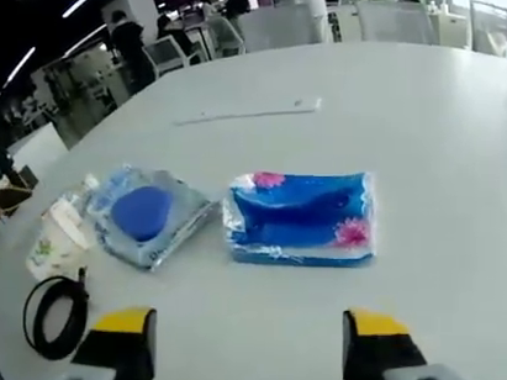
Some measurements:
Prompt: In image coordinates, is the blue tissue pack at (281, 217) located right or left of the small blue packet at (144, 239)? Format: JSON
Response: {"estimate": "right"}

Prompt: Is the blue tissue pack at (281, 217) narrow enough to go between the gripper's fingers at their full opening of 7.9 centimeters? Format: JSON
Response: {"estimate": false}

